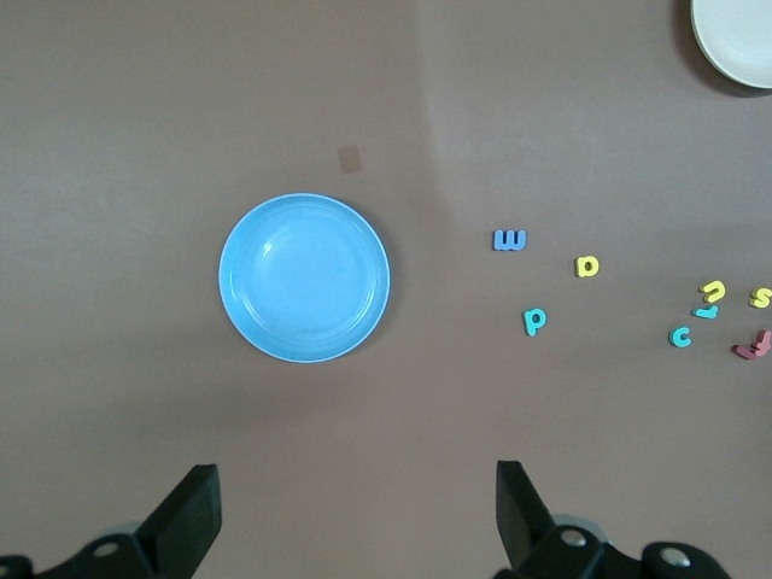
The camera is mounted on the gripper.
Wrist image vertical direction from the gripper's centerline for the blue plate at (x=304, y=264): up
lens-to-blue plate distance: 55.9 cm
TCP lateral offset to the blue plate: left: 9.2 cm
